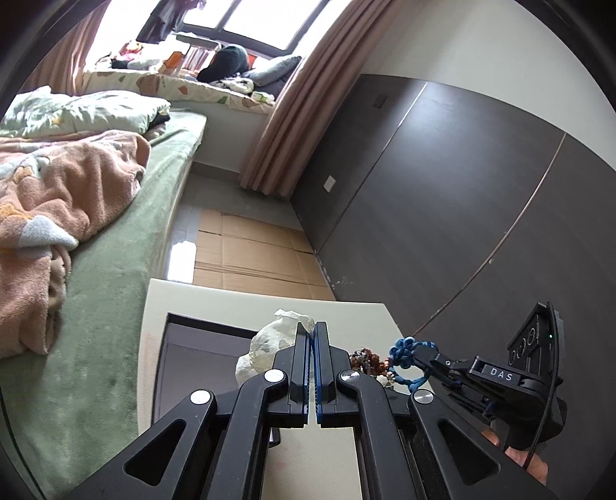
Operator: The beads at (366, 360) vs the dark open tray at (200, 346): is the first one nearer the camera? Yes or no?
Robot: no
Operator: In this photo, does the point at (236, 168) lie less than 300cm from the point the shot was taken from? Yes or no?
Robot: yes
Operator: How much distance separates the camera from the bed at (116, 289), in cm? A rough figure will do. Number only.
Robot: 22
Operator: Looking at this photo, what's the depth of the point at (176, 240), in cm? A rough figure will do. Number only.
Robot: 95
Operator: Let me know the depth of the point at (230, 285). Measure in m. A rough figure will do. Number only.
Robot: 0.93
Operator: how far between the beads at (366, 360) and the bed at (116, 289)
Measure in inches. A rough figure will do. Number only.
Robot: 14
